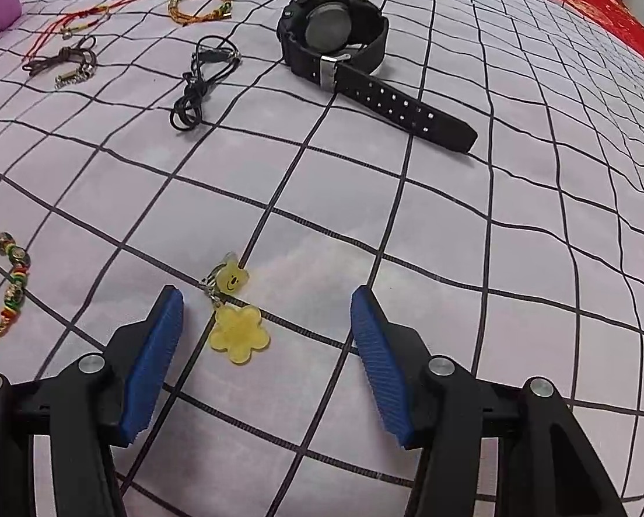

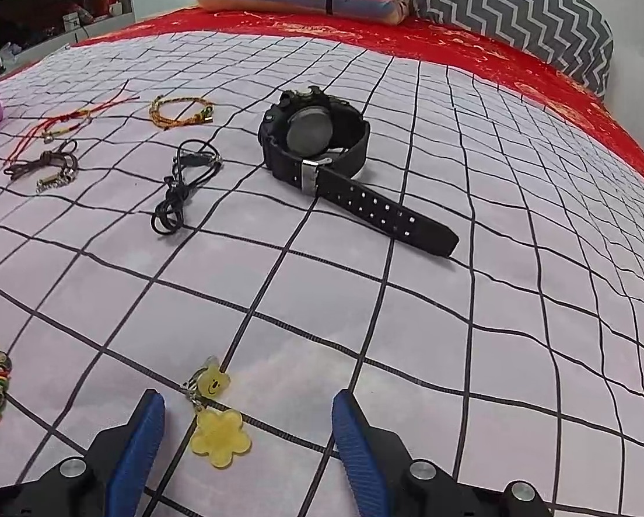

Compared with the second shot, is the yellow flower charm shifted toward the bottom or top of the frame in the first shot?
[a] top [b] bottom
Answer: a
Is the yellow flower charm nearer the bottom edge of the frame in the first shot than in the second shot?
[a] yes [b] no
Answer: b
